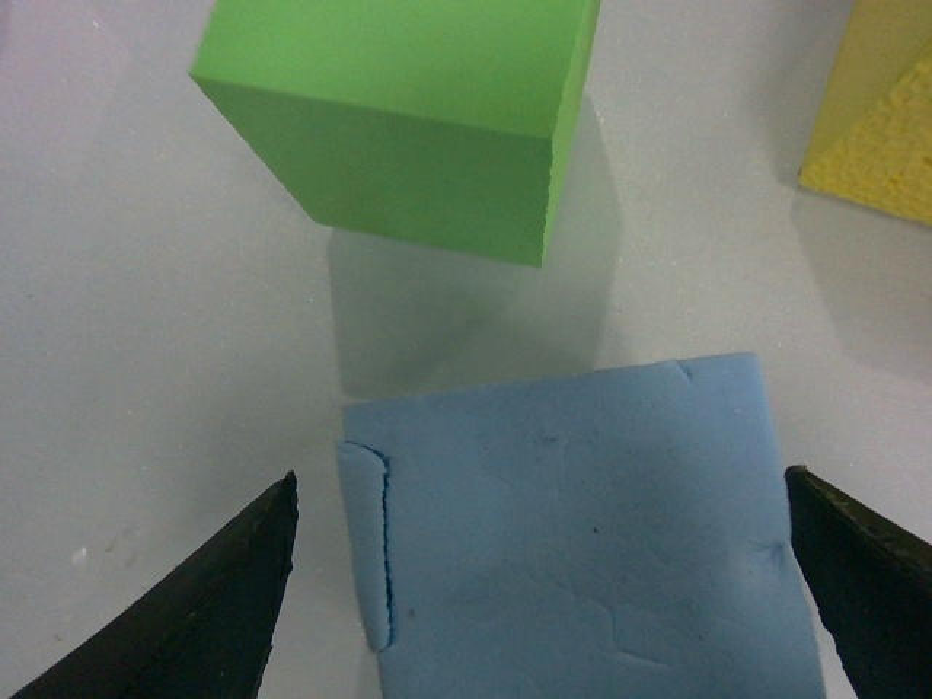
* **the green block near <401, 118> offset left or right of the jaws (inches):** left: 0.7
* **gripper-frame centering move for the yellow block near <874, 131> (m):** right: 0.076 / up: 0.050
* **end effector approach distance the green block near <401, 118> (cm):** 2.3
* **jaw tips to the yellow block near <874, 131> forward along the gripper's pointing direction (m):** 0.051
